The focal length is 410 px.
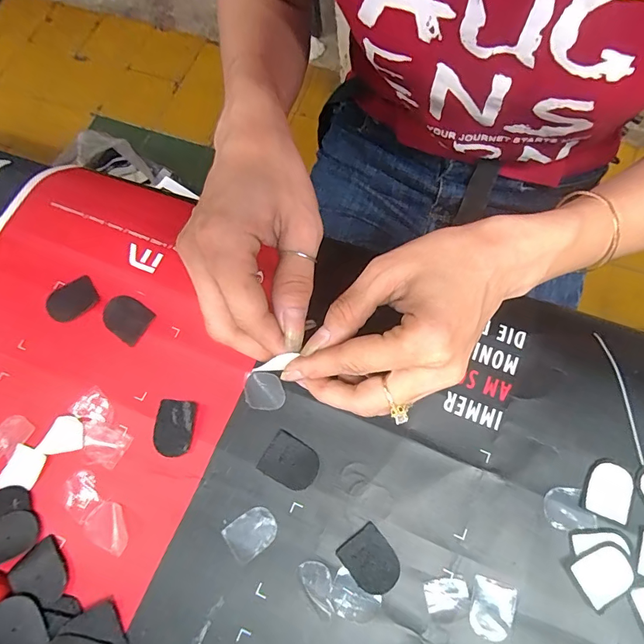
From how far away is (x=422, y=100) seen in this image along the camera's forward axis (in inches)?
11.66

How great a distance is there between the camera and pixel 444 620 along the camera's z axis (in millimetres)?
220

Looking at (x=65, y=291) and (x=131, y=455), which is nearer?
(x=131, y=455)

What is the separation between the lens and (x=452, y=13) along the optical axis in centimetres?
22.6

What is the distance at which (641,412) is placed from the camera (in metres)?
0.241

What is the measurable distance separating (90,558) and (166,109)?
1.382 meters

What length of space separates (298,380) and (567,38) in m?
0.228

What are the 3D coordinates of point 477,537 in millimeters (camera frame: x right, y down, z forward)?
(91, 127, 231)

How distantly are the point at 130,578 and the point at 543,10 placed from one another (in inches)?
14.88

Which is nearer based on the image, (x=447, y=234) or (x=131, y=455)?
(x=447, y=234)

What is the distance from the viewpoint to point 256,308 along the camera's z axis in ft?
0.668

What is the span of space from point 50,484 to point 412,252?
261 millimetres

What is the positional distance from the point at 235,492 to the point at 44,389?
14.9 centimetres

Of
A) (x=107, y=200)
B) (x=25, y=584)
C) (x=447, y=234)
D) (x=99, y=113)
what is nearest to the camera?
(x=447, y=234)

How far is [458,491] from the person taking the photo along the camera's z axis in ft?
0.786

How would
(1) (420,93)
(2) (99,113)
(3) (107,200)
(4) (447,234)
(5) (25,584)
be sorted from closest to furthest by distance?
(4) (447,234) → (5) (25,584) → (1) (420,93) → (3) (107,200) → (2) (99,113)

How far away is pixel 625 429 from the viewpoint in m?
0.239

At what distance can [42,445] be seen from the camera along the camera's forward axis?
270mm

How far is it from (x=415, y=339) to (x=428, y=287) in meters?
0.028

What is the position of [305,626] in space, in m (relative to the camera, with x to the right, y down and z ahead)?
(-0.008, 0.170, 0.225)

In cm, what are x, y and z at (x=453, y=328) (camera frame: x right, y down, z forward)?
(6.1, 0.3, 18.5)

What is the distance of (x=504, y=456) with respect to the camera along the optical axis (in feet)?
0.798

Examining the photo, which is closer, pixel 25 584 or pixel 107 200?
pixel 25 584
